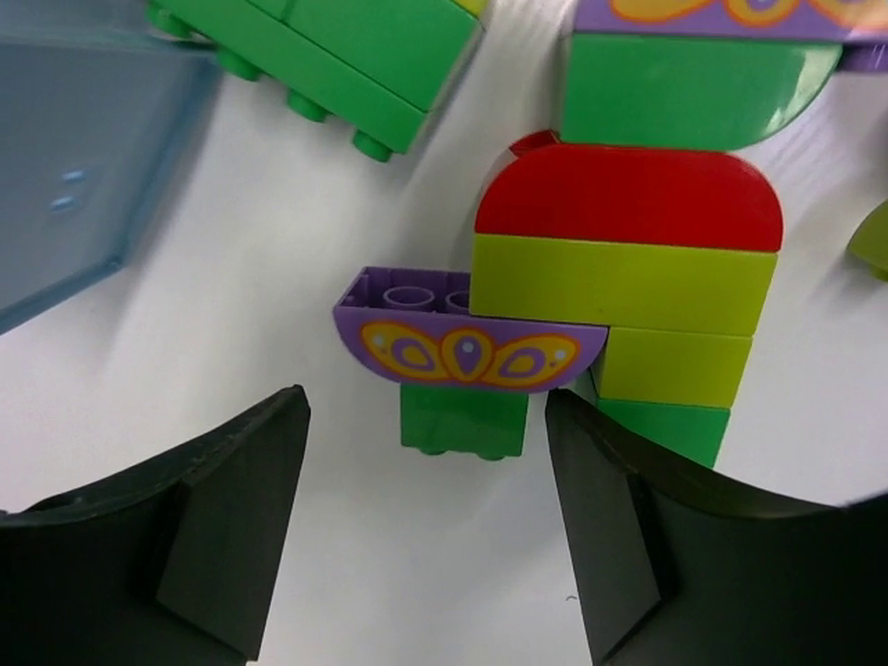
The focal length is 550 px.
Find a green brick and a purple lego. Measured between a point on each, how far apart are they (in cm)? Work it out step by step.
Green brick: at (648, 90), depth ~ 8.8 cm
Purple lego: at (405, 322), depth ~ 10.7 cm
Offset in the image plane ~ 5.5 cm
Depth offset = 10.7 - 8.8 = 1.9 cm
Total distance = sqrt(offset in the image plane**2 + depth offset**2) = sqrt(5.5**2 + 1.9**2) = 5.8 cm
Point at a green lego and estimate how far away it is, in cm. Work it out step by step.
Position in the image: (441, 416)
Opposite edges: (401, 417), (524, 428)
Span in pixels = sqrt((524 - 401)**2 + (428 - 417)**2) = 123 px
True span ~ 2.7 cm
Depth = focal length * true span / span in pixels = 550 * 2.7 / 123 = 12.1 cm
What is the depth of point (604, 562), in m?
0.099
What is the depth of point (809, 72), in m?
0.086
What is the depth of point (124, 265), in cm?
15.8
